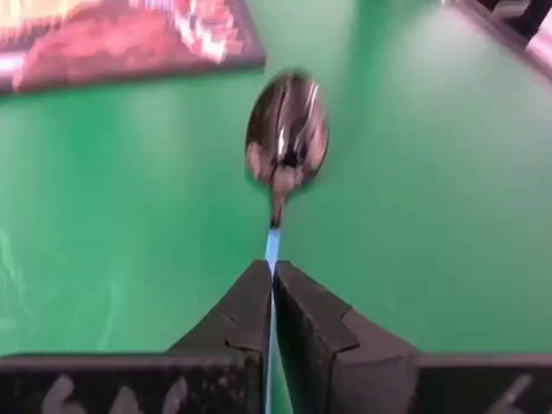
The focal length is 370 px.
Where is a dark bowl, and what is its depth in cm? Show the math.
Location: (286, 127)
Endpoints: (245, 149), (326, 149)
Span in pixels = 326 - 245 = 81 px
True span: about 3.7 cm
Depth = focal length * true span / span in pixels = 370 * 3.7 / 81 = 16.9 cm
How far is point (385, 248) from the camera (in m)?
0.171
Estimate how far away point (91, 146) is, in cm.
20.9
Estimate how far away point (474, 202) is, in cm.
18.6
